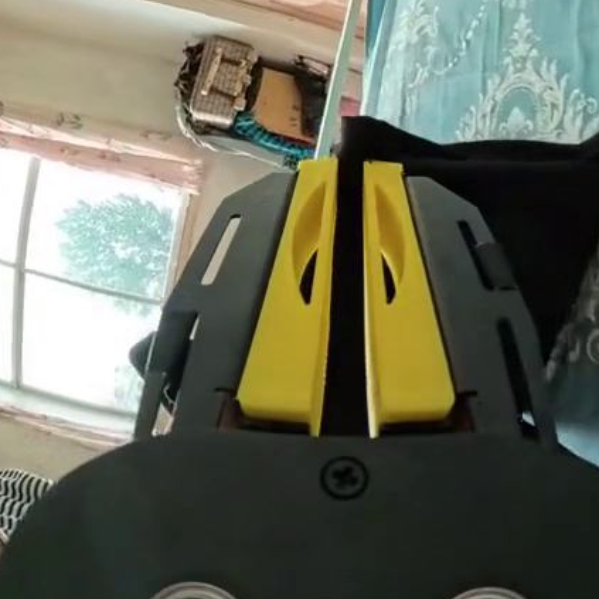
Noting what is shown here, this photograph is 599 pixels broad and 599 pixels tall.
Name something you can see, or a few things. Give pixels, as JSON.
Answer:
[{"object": "window", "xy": [65, 291]}, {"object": "pants", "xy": [527, 203]}]

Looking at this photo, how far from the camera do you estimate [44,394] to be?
3.151 m

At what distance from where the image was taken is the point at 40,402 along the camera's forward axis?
3.050 meters

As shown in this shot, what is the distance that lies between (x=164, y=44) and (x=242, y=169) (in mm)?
956

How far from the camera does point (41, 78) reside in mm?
2167

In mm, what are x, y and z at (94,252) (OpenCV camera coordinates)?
(-1551, -272, 2818)

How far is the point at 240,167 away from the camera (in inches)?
100.13

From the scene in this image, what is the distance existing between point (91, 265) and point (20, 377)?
1.325 metres

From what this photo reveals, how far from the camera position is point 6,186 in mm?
2590

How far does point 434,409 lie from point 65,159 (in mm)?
2945

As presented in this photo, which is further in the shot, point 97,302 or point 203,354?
point 97,302

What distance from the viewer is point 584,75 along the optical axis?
27.0 centimetres

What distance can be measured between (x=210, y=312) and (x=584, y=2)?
0.444 m

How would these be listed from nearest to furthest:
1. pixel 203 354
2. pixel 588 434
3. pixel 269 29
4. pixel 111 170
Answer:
1. pixel 203 354
2. pixel 588 434
3. pixel 269 29
4. pixel 111 170

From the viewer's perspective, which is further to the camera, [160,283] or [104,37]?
[160,283]

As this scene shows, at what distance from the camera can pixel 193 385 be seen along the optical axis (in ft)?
0.230

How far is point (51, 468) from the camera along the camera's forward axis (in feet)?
9.658

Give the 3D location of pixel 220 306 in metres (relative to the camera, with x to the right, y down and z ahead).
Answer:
(-0.016, 0.002, 0.080)
